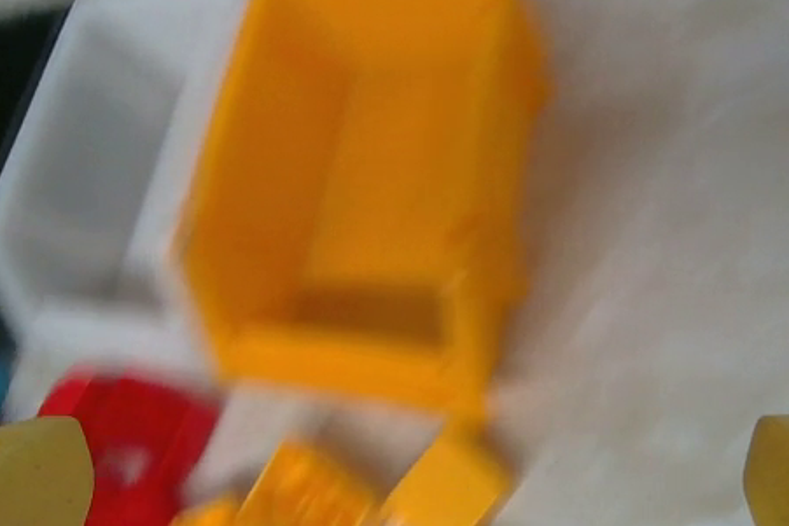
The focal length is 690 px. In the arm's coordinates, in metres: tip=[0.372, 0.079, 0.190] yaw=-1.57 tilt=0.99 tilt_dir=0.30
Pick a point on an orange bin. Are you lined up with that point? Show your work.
Orange bin: pixel (363, 184)
Where the gripper would land if lowered vertically: (627, 503)
Gap right in the picture ≈ -0.104 m
Gap up in the picture ≈ 0.144 m
Picture right, in the arm's axes = (cos(yaw), sin(yaw)) = (cos(-1.57), sin(-1.57)) = (0.001, -1.000)
Picture up, in the arm's axes = (-sin(yaw), cos(yaw)) = (1.000, 0.001)
Move = gap right × picture right + gap up × picture up = -0.104 × (0.001, -1.000) + 0.144 × (1.000, 0.001) = (0.144, 0.104) m
New position = tip + move = (0.372, 0.079) + (0.144, 0.104) = (0.516, 0.183) m
Length of the move = √(0.144² + 0.104²) = 0.178 m
Lined up (within 0.02 m)? 0.178 ≥ 0.02, so no
